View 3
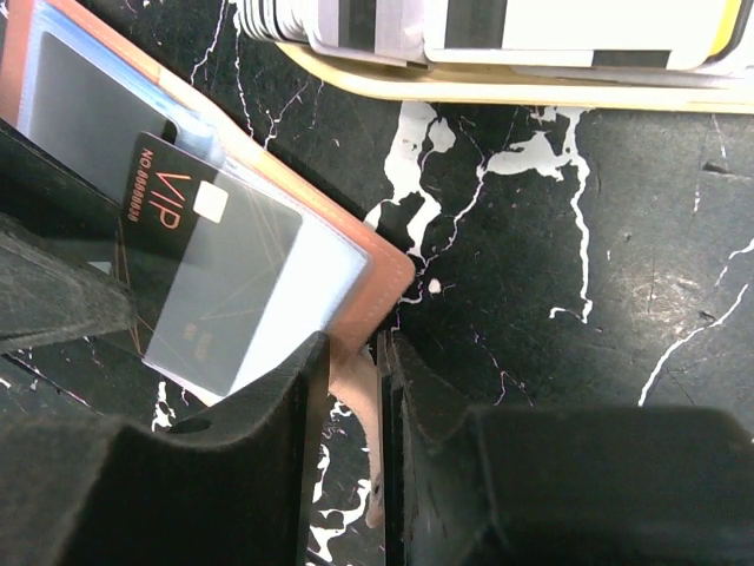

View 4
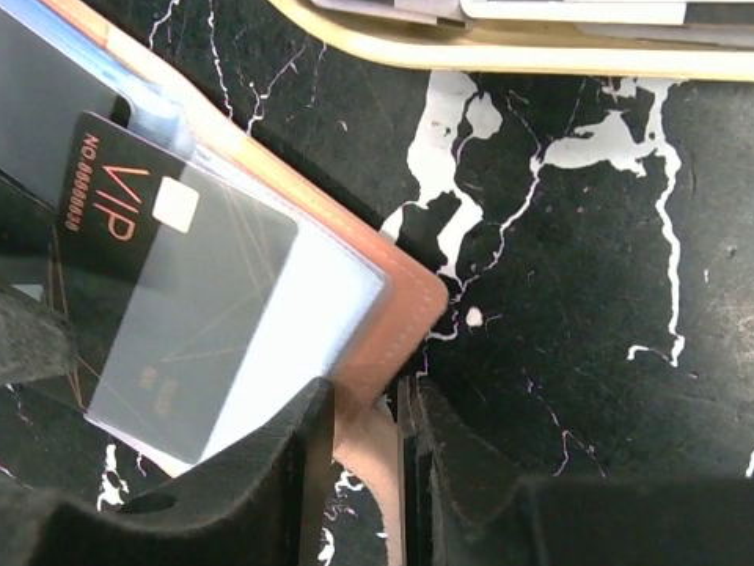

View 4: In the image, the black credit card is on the left.
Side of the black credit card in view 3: left.
